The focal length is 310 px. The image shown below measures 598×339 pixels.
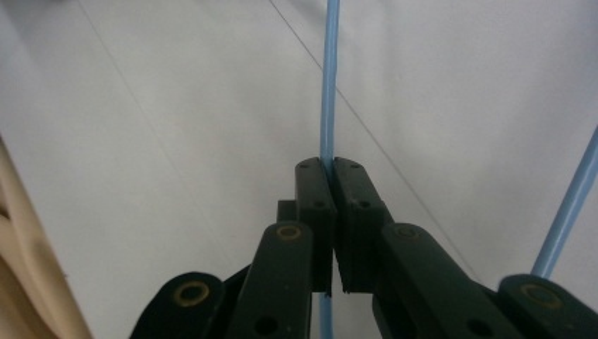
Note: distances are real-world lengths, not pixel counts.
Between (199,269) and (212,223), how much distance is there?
0.026m

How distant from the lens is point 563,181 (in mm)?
110

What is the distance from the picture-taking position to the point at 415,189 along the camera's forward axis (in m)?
0.127

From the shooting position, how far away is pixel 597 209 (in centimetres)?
10.8

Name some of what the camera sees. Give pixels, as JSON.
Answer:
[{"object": "blue wire", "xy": [332, 85]}]

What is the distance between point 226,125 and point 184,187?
0.041 meters

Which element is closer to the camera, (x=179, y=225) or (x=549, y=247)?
(x=549, y=247)

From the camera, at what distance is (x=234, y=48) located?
5.99 inches

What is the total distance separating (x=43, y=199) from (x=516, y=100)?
0.876 feet

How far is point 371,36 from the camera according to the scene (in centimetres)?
13.1

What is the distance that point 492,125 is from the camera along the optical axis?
117 mm

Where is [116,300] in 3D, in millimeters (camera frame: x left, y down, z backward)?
(108, 78, -180)

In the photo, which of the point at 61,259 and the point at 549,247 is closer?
the point at 549,247

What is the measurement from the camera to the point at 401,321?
61 mm

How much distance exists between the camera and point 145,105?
17.1 centimetres

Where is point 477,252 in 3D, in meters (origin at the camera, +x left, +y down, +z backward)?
(-0.070, 0.033, -0.120)

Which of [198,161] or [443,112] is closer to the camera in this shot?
[443,112]

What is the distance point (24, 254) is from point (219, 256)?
8.11 inches
